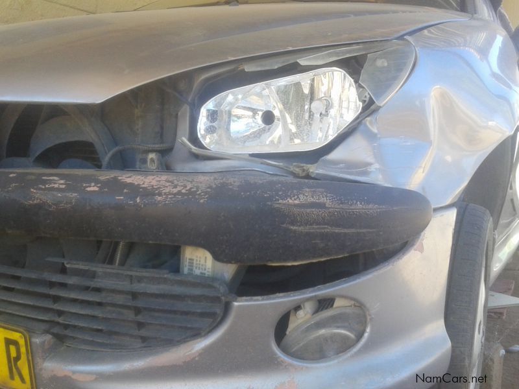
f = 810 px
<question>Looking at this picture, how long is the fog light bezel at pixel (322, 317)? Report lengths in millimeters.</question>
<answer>It measures roughly 182 mm.</answer>
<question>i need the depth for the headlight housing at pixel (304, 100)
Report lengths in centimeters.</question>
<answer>The headlight housing at pixel (304, 100) sits about 162.0 cm away.</answer>
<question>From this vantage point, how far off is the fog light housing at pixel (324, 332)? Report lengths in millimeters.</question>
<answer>Depth: 1530 mm.</answer>
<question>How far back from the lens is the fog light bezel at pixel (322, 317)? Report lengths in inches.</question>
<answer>Depth: 60.4 in.</answer>
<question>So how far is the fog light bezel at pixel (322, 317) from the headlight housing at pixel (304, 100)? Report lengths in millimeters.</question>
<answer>It's about 432 mm.</answer>
